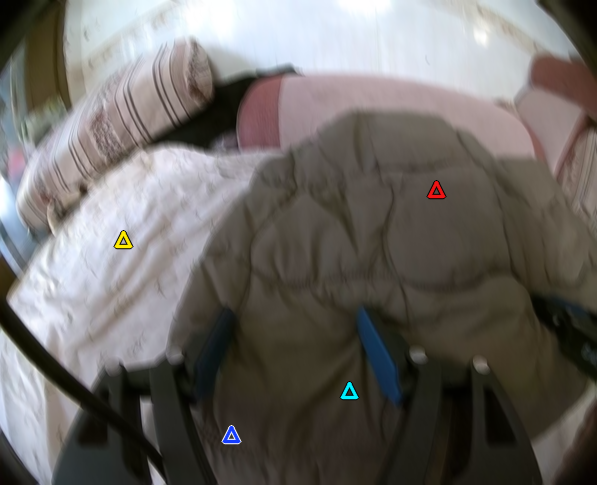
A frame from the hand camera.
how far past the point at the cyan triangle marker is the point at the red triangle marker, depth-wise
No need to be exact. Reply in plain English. The point at the red triangle marker is farther from the camera than the point at the cyan triangle marker by 0.05 m.
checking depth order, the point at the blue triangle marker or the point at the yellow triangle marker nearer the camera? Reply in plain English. Looking at the point at the blue triangle marker and the point at the yellow triangle marker, what sits nearer the lens is the point at the blue triangle marker.
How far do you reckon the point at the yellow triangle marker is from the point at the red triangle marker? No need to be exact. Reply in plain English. In the real scene, the point at the yellow triangle marker and the point at the red triangle marker are separated by 0.40 m, point to point.
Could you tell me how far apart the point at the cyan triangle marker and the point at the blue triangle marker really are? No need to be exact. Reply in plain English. The point at the cyan triangle marker and the point at the blue triangle marker sit about 0.06 m from each other.
